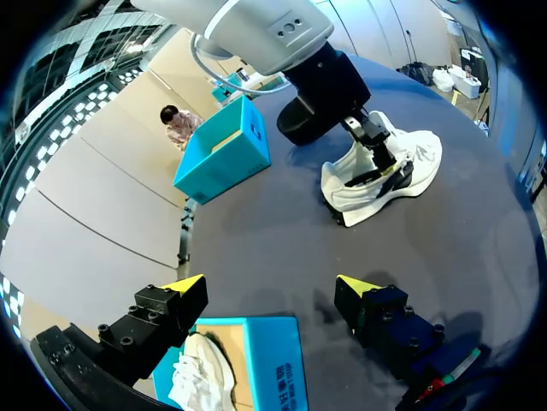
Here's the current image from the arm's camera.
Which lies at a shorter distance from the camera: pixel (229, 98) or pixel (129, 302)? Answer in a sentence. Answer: The closer one is pixel (129, 302).
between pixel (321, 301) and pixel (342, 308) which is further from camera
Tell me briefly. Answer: Farther: pixel (321, 301)
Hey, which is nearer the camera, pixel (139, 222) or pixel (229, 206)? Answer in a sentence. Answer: Pixel (229, 206) is closer.
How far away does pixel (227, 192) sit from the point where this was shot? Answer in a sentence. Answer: It's roughly 583mm from the lens.
